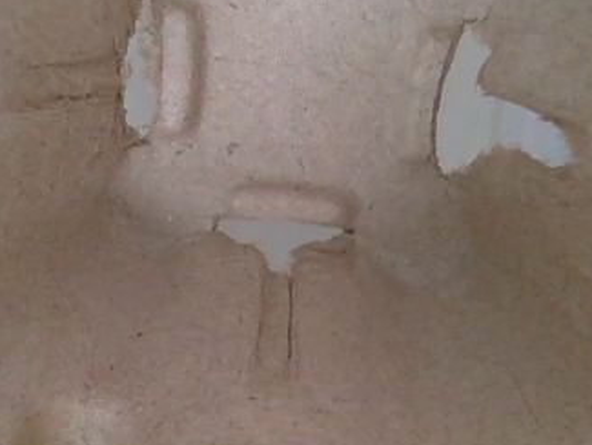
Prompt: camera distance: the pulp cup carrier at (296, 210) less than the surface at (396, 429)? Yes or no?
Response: No

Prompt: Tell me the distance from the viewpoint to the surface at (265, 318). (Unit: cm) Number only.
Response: 10.2

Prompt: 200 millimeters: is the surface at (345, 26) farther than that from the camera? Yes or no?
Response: No

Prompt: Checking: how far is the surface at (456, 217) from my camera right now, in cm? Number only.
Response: 11.4

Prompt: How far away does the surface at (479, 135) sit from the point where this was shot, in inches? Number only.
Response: 4.4

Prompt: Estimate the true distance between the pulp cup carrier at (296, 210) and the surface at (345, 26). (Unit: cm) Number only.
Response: 2.9

